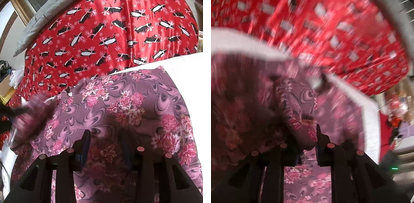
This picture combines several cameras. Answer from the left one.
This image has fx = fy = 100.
Q1. Taking the purple floral garment at (125, 109) as the reference, how far behind it is pixel (89, 55) in depth? (in mm) Number only.
A1. 168

Q2. Work out how far the red penguin blanket at (110, 36) is from the camera's viewpoint. (in mm) Number only.
A2. 244

Q3. Depth reading at pixel (133, 158)? (in mm) Number only.
A3. 64

Q4. the depth at pixel (66, 42)? (in mm) Number only.
A4. 274

